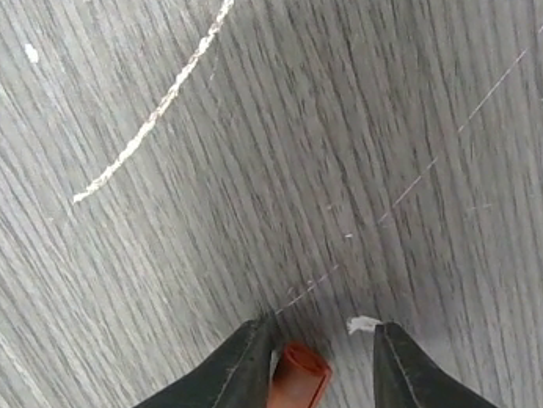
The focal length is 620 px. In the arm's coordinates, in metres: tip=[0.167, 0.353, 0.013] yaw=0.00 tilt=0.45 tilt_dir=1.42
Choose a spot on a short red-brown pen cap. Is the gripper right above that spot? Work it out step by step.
Short red-brown pen cap: at (300, 378)
Going straight down, the gripper lands at: (319, 326)
Offset right in the picture ≈ -0.005 m
Offset up in the picture ≈ -0.010 m
Picture right, in the arm's axes = (cos(yaw), sin(yaw)) = (cos(0.00), sin(0.00)) = (1.000, 0.000)
Picture up, in the arm's axes = (-sin(yaw), cos(yaw)) = (0.000, 1.000)
Move = offset right × picture right + offset up × picture up = -0.005 × (1.000, 0.000) + (-0.010) × (0.000, 1.000) = (-0.005, -0.010) m
New position = tip + move = (0.167, 0.353) + (-0.005, -0.010) = (0.162, 0.343) m
Length of the move = √((-0.005)² + (-0.010)²) = 0.011 m
Lined up (within 0.02 m)? 0.011 < 0.02, so yes
